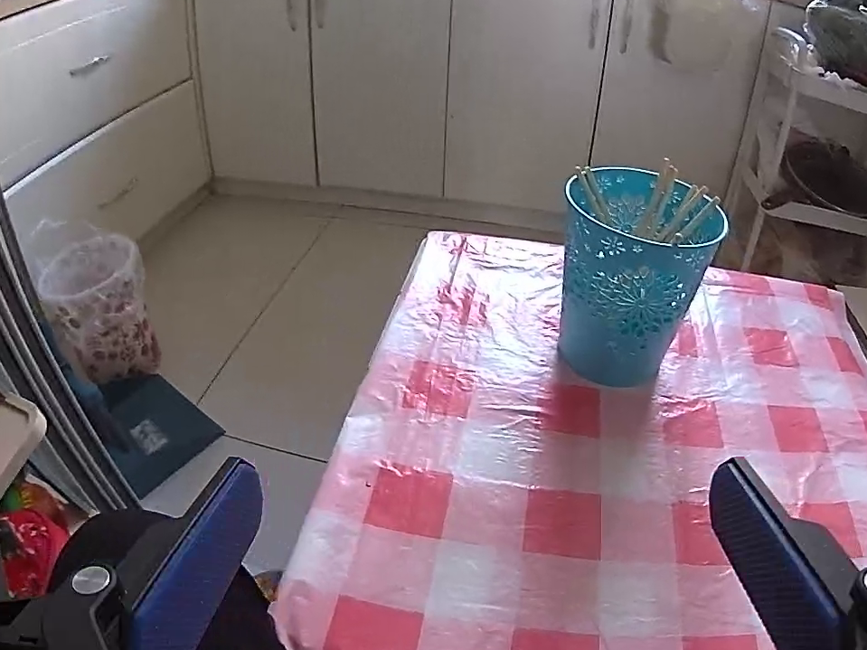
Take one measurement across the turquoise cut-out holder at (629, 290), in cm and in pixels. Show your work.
True span ≈ 11.2 cm
Opposite edges: (565, 247), (688, 310)
Apparent span = sqrt((688 - 565)^2 + (310 - 247)^2) = 138 px
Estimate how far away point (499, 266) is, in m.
0.611
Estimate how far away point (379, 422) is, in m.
0.427
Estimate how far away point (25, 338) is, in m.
0.452
